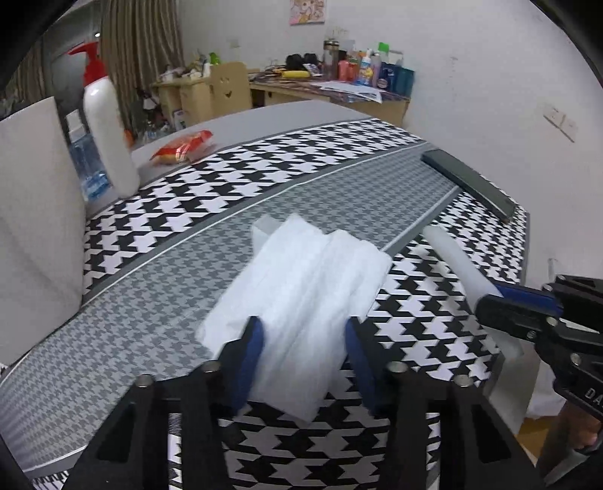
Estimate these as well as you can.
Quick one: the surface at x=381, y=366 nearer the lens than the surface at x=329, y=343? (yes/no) Yes.
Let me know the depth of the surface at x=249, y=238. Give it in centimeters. 17.0 centimetres.
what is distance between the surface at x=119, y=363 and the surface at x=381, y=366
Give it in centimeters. 14.8 centimetres.
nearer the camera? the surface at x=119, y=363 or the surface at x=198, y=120 The surface at x=119, y=363.
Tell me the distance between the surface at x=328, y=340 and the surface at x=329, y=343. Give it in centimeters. 0.2 centimetres.
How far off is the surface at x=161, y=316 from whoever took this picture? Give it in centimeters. 12.6 centimetres.
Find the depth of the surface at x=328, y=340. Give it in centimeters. 11.9 centimetres.
